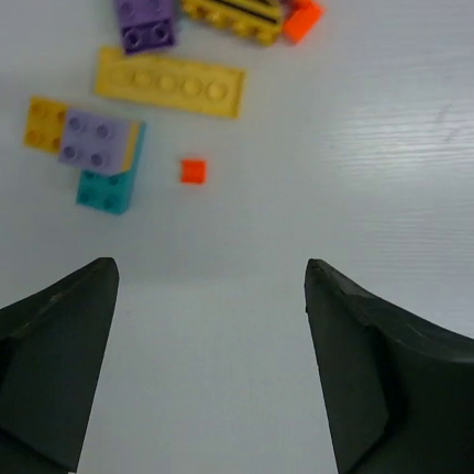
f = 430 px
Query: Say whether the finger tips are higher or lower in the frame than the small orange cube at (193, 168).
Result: The finger tips are lower in the frame.
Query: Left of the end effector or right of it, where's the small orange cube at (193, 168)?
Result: For the small orange cube at (193, 168), it's left.
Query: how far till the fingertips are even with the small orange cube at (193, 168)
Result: Approximately 12.9 cm.
